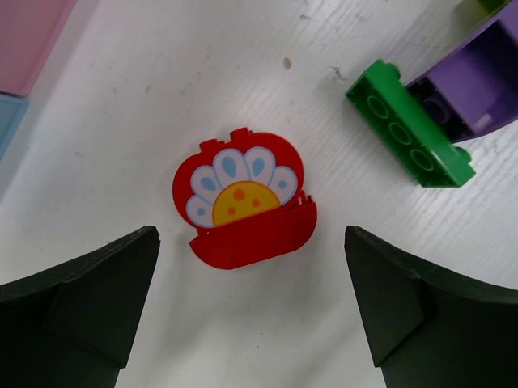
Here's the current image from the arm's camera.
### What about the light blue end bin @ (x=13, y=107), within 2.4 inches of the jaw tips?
No

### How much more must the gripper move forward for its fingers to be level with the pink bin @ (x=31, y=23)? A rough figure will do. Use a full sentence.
Moving straight along its axis, the tool tip reaches the level of the pink bin @ (x=31, y=23) after 3 inches.

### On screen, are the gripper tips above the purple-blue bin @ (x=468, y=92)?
No.

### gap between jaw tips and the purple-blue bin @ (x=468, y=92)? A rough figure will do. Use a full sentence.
Measured at the fingertips, my distance to the purple-blue bin @ (x=468, y=92) is 4 inches.

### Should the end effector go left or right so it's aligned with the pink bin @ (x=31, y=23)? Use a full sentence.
The lateral correction needed for the pink bin @ (x=31, y=23) is to the left.

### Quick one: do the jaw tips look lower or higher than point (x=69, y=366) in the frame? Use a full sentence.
The jaw tips are higher in the frame.

